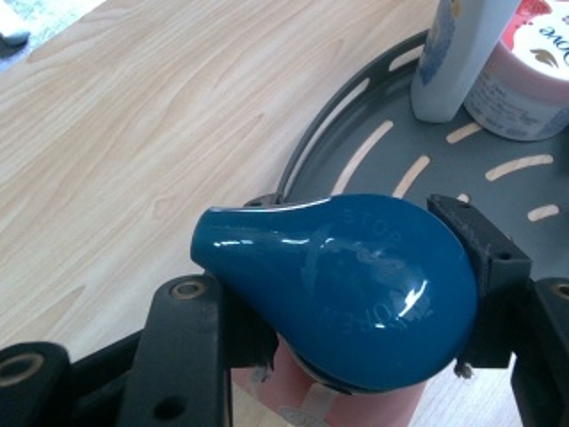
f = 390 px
Operator: What's the distance to the spot at pixel (x=431, y=226) from the camera position? Give it in cm. A rough figure will do. Write numbers in words.
Robot: eight centimetres
Operator: How far does the spot at pixel (x=500, y=290) lie from the point of view of this shot? Give it in cm. A rough figure will do. Write numbers in words.
Robot: seven centimetres
Operator: Would you say the spot at pixel (x=315, y=16) lies more than 10 centimetres from where the camera is?
Robot: yes
Operator: distance from camera to the spot at pixel (x=72, y=168)? Give it in cm. A rough figure will do. Write numbers in words.
Robot: thirty centimetres
Operator: How far into the scene is the spot at pixel (x=313, y=145), counting from the camera? Give it in cm. A rough figure will do. Write numbers in words.
Robot: twenty-eight centimetres
